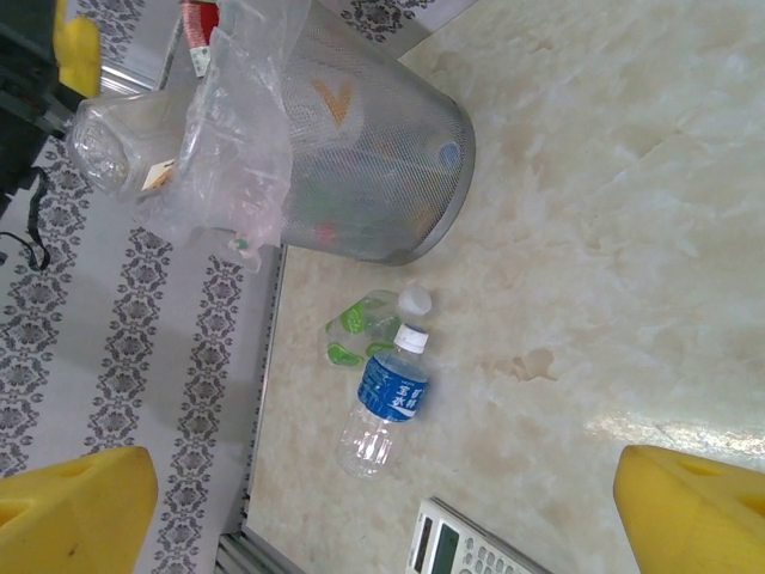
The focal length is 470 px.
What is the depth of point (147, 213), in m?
0.37
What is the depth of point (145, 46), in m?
0.70
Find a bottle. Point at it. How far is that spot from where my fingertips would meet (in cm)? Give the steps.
Where the fingertips would meet: at (385, 469), depth ≈ 9.3 cm
Bottle: at (395, 382), depth ≈ 45.3 cm
Forward = object depth − fingertip depth = 45.3 − 9.3 = 36.0 cm
Right of the fingertips ≈ 1.1 cm
Down from the fingertips ≈ 5.1 cm
Straight-line distance = √(forward² + right² + down²) = √(36.0² + 1.1² + 5.1²) = 36.4 cm
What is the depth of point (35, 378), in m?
0.68
